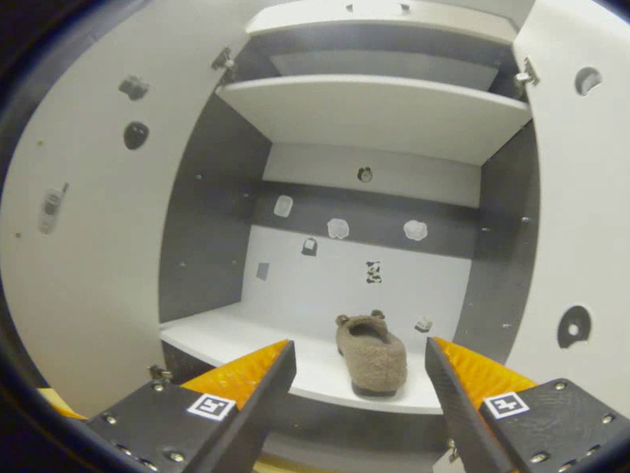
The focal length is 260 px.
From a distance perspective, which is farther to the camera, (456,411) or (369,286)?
(369,286)

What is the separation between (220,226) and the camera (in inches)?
18.36

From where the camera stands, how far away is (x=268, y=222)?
0.57 m

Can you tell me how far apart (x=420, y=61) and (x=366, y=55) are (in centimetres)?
10.9

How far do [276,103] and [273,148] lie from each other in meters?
0.19

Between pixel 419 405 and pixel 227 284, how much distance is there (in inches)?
17.45

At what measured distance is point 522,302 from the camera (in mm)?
201

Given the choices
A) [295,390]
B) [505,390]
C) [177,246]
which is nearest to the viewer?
[505,390]

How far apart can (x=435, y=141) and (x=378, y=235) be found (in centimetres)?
24.7

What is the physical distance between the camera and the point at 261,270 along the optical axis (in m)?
0.57

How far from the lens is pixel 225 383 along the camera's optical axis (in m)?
0.09

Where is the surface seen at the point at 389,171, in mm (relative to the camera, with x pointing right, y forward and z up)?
(157, 513, 160)

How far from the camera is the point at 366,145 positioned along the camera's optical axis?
0.51 m

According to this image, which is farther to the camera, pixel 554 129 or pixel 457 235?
pixel 457 235

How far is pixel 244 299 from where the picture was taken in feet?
1.91

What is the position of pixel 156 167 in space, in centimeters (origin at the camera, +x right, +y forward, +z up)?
(-21.3, 27.6, 10.0)

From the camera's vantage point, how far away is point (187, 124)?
0.30 m

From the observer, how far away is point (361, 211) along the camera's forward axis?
523 millimetres

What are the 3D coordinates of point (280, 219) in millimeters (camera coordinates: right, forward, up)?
(-79, 567, 42)

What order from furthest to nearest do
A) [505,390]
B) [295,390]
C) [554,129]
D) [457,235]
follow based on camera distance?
[457,235] > [295,390] > [554,129] > [505,390]

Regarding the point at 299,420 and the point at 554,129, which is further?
the point at 299,420

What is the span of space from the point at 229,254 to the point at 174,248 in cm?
17.3

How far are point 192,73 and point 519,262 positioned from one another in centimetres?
52.7
